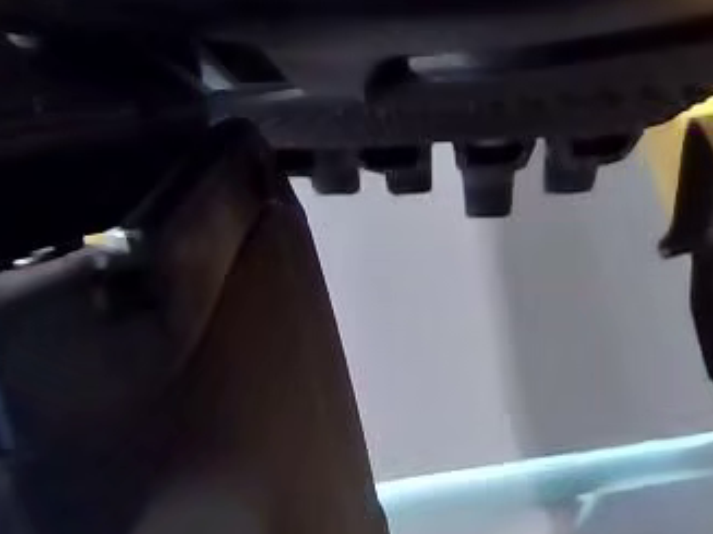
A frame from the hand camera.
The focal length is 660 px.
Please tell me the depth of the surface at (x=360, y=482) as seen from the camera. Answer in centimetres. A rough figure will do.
Close to 9 cm.

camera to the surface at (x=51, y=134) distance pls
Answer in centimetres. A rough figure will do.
7 cm, roughly.

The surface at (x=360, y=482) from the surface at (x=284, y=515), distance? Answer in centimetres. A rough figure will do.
About 2 cm apart.

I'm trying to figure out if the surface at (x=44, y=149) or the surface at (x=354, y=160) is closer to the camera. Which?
It's the surface at (x=44, y=149).

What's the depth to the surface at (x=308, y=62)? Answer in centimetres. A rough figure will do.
About 6 cm.

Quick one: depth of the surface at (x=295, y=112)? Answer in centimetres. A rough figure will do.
I'd estimate 8 cm.

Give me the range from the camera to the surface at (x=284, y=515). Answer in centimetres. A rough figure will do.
Looks like 7 cm.

